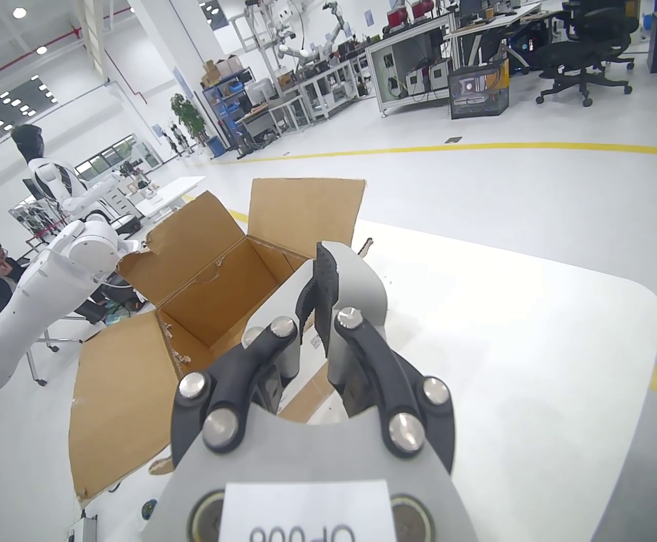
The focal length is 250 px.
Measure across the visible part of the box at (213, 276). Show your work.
Real span: about 43.6 cm
Edge pixels: (68, 435), (304, 178)
Span in the image = sqrt((304 - 68)^2 + (435 - 178)^2) = 349 px
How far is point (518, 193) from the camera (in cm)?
134.8
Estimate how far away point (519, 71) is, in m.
2.599
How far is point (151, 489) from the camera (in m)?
0.987
